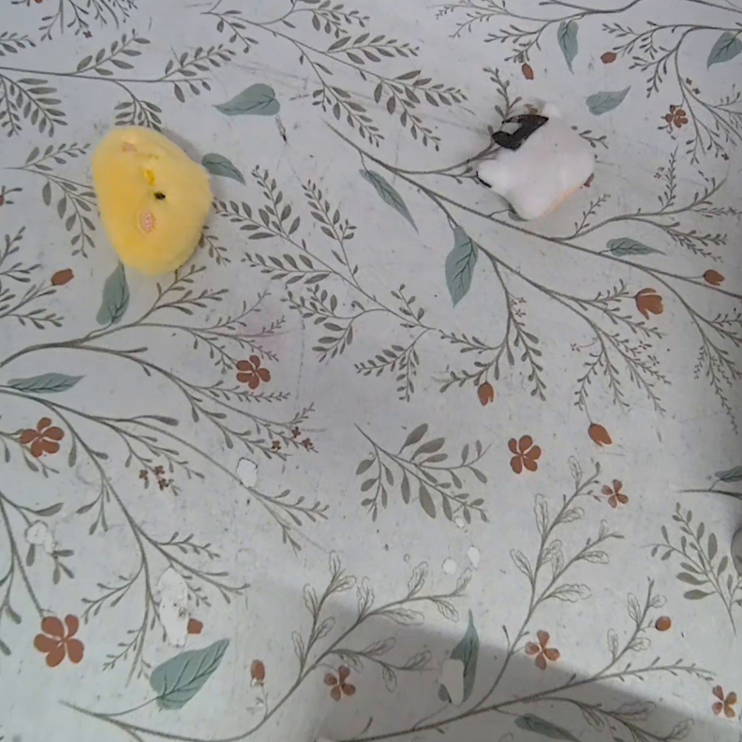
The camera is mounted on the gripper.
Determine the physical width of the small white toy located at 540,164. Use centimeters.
roughly 4.5 cm
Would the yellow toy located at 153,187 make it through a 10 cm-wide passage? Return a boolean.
true
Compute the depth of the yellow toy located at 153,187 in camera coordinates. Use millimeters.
Estimated at 261 mm.
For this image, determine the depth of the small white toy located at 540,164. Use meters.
Its depth is about 0.295 m.
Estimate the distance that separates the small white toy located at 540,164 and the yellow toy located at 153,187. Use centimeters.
Around 17.5 cm.
